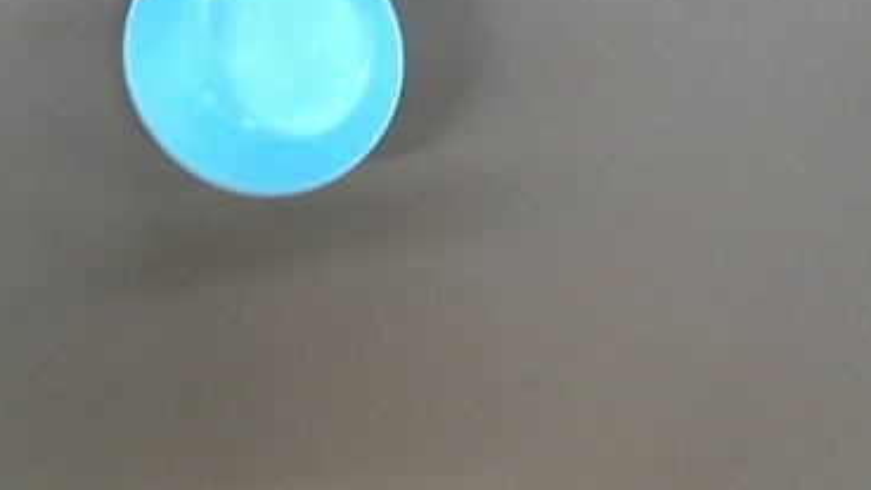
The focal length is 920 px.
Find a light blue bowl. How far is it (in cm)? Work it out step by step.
Location: (263, 55)
Endpoints: (124, 56), (403, 56)
Size in pixels = 403 - 124 = 279 px
Physical size: about 12.2 cm
Depth = focal length * physical size / size in pixels = 920 * 12.2 / 279 = 40.2 cm
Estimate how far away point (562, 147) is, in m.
0.449
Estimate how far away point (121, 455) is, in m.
0.516
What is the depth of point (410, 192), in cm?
45.9
